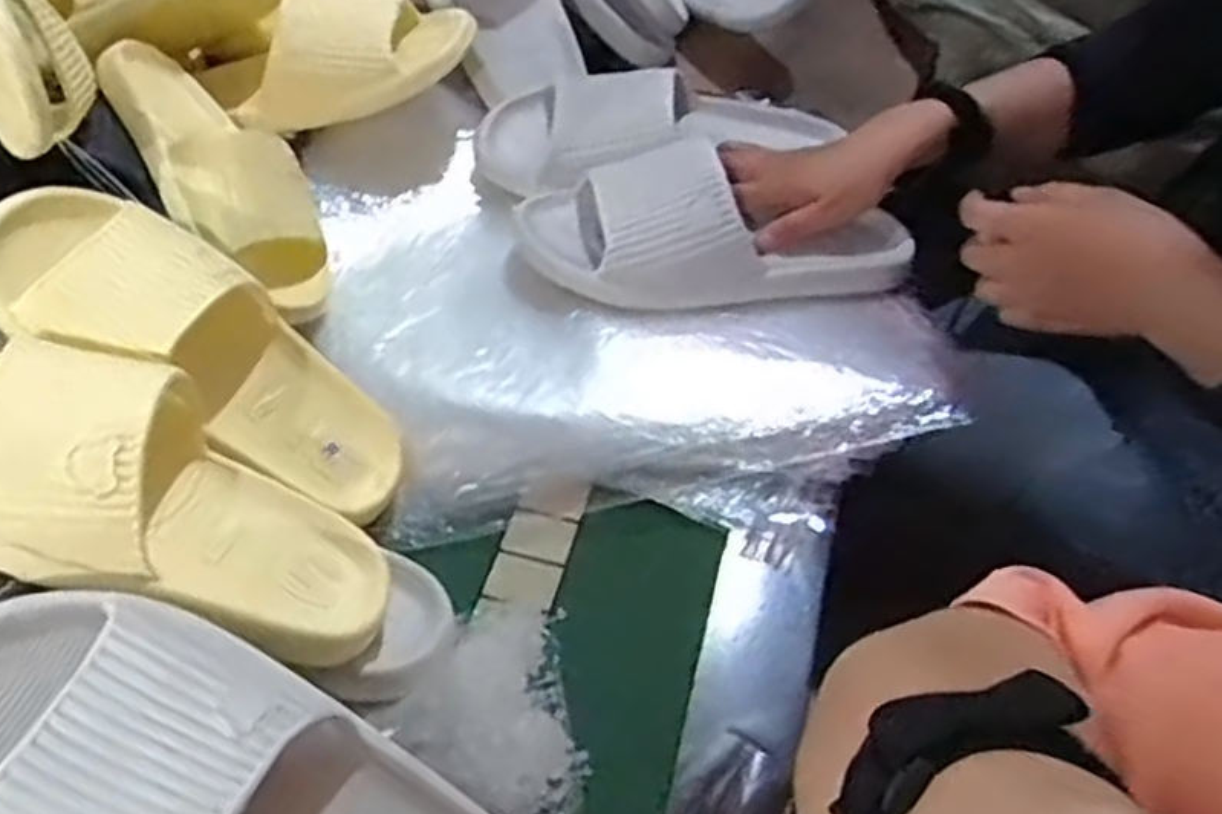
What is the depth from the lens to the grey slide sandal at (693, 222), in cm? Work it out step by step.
Opposite edges: (520, 255), (896, 220)
Physical span across the view ≈ 25.5 cm
Span in pixels = √((896 − 520)² + (255 − 220)²) = 378 px
Focal length ≈ 1010 px
Depth = focal length × physical span / span in pixels = 1010 × 25.5 / 378 = 68.1 cm
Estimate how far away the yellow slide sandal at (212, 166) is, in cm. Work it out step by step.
Opposite edges: (95, 67), (328, 266)
Physical span across the view ≈ 20.4 cm
Span in pixels = √((328 − 95)² + (266 − 67)²) = 306 px
Depth = focal length × physical span / span in pixels = 1010 × 20.4 / 306 = 67.3 cm
